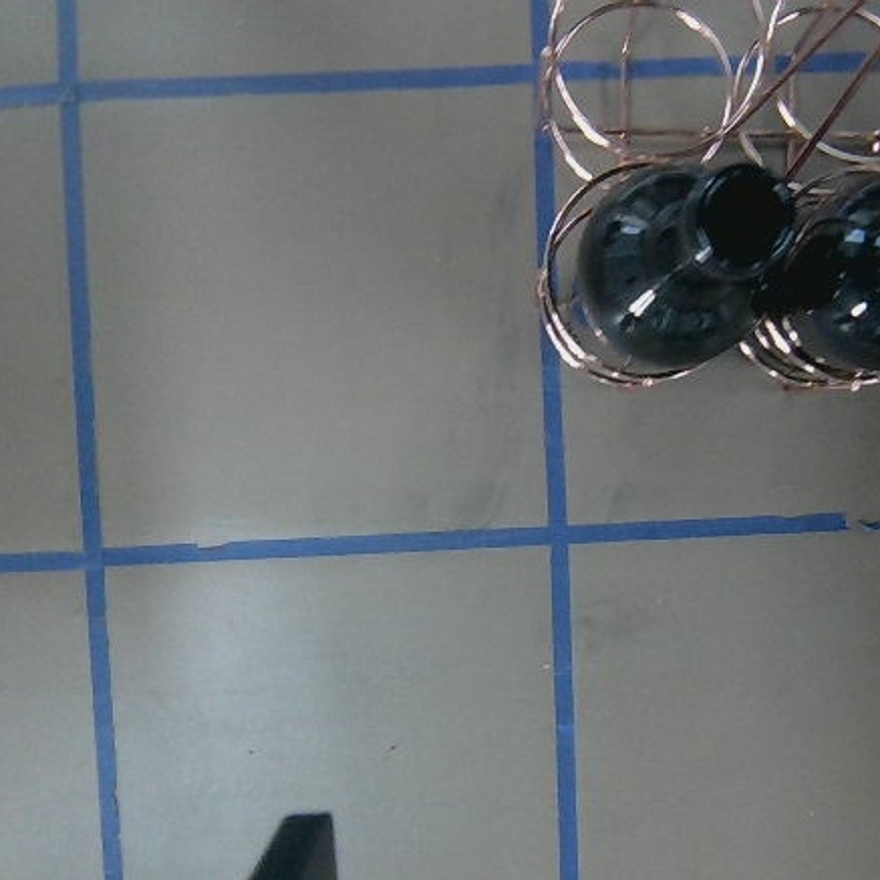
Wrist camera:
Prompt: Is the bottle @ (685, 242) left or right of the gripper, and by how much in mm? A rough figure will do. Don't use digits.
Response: right twenty-four millimetres

